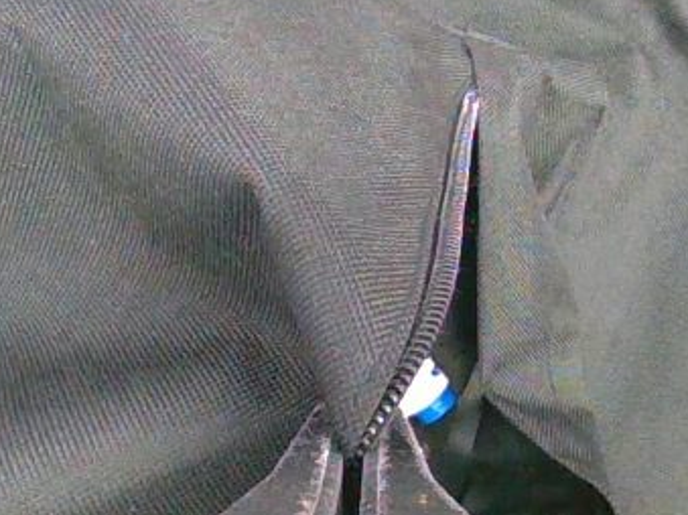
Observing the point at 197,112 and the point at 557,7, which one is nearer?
the point at 197,112

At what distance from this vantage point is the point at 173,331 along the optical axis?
6.97 inches

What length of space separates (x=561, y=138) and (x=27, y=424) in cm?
14.8

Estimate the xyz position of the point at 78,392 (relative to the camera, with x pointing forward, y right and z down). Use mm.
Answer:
(175, -52, 27)

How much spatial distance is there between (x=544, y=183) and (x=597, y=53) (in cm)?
4.4

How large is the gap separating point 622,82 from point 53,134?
0.152 m

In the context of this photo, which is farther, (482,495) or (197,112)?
(482,495)

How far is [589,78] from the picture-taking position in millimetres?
241

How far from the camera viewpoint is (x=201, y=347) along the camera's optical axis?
175mm

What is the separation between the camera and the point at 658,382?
0.767 ft

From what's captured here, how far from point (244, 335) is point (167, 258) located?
22 mm

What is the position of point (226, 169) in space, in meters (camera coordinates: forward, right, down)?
(0.163, -0.021, -0.016)

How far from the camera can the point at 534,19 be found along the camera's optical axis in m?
0.241

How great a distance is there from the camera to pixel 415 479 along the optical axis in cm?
10.4

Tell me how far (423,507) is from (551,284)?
0.448ft

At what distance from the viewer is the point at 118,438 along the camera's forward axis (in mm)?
172

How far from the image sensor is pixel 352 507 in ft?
0.342

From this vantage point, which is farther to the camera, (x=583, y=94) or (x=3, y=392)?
(x=583, y=94)

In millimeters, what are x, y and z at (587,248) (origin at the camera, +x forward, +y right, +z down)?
(235, 66, -2)

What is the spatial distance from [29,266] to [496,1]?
0.140 metres

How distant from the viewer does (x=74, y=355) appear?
0.177 metres
